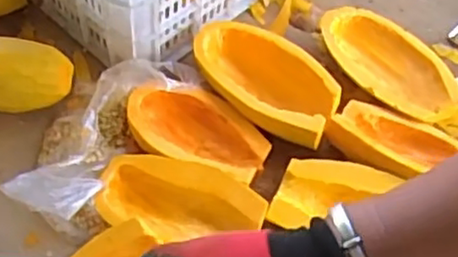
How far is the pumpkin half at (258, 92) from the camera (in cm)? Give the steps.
Opposite edges: (194, 37), (335, 113)
True span ≈ 25.0 cm
Span in pixels = sqrt((335 - 194)^2 + (113 - 37)^2) = 160 px
Focal length ≈ 660 px
Distance from the camera = focal length * true span / span in pixels = 660 * 25.0 / 160 = 103.1 cm
